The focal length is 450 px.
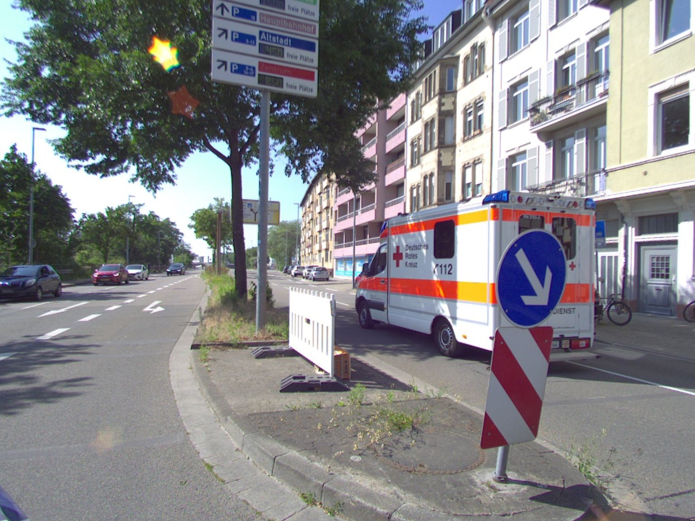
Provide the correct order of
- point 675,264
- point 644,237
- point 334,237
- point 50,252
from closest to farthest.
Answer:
point 644,237
point 675,264
point 50,252
point 334,237

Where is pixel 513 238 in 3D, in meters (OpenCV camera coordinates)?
(0.93, -0.12, 2.51)

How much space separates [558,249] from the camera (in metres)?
2.70

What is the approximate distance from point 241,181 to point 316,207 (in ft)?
183

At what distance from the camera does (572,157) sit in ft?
67.5

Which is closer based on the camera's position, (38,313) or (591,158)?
(38,313)

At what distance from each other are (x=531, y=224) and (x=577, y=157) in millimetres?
18176

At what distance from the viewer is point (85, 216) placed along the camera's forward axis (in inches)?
1846

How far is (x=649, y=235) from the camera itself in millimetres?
5609

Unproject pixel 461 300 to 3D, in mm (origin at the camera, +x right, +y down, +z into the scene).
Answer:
(1876, 649, 7388)

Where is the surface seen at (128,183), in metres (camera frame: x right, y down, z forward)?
(-8.08, -2.74, 16.29)

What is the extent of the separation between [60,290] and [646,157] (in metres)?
24.7

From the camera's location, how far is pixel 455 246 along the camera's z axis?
748 centimetres

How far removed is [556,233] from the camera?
8.77ft

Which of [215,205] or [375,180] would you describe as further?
[215,205]

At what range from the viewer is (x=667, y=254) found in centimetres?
583

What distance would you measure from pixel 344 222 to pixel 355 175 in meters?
31.3

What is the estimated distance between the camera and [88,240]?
45866mm

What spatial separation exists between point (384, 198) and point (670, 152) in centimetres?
2578

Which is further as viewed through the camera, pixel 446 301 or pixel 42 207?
pixel 42 207

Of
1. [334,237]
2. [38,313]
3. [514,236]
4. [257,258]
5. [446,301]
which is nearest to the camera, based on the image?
[514,236]

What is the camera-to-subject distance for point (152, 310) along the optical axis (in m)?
15.2

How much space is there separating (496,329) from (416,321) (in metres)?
2.19
